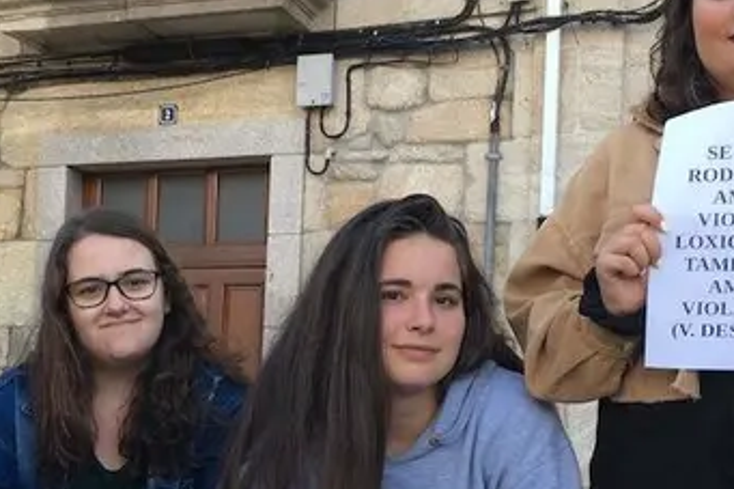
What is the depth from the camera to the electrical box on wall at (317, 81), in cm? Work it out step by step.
Opposite edges: (315, 53), (315, 108)
Physical size across the view ≈ 33.0 cm
Apparent size = 108 - 53 = 55 px
Focal length ≈ 1260 px
Depth = focal length × physical size / apparent size = 1260 × 33.0 / 55 = 756.0 cm
